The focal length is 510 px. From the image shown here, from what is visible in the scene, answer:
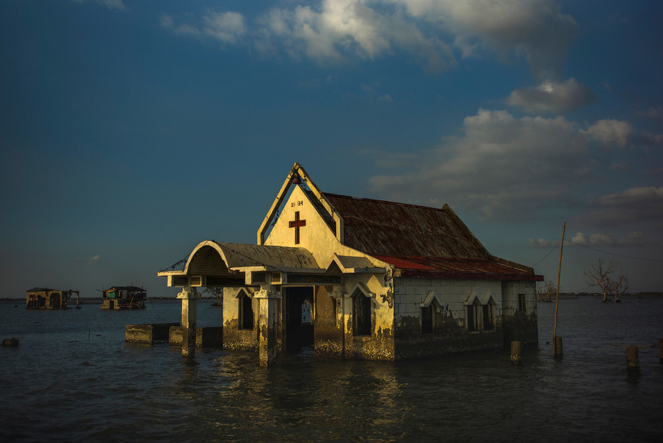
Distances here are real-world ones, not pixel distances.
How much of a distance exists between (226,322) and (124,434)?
17317mm

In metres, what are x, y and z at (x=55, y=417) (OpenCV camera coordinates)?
(-9.35, 6.63, 17.31)

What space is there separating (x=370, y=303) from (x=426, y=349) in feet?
12.2

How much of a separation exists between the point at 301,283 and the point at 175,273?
25.8 ft

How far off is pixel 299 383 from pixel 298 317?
11.9 meters

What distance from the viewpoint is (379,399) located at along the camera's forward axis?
18188mm

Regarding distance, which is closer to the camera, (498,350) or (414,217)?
(498,350)

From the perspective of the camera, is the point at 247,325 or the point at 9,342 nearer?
the point at 247,325

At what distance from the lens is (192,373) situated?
24.9 m

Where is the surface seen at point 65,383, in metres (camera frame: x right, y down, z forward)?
(-12.30, 7.48, 23.58)

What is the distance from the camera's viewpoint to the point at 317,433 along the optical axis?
14.4 metres

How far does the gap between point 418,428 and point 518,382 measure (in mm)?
8312

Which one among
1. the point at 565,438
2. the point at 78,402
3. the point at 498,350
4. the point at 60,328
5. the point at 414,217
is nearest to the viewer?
the point at 565,438

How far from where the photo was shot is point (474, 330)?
2936 centimetres

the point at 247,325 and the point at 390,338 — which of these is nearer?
the point at 390,338

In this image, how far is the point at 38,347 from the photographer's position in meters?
41.2

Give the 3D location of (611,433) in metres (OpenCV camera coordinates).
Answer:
(7.83, 5.92, 14.27)

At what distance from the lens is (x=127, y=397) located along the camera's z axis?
782 inches

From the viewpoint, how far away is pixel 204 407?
58.6ft

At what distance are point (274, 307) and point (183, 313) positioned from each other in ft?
24.3

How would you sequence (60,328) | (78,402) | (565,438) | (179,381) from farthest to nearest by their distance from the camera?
(60,328) → (179,381) → (78,402) → (565,438)

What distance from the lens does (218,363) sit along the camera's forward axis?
27672 millimetres

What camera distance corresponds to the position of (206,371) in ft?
83.0
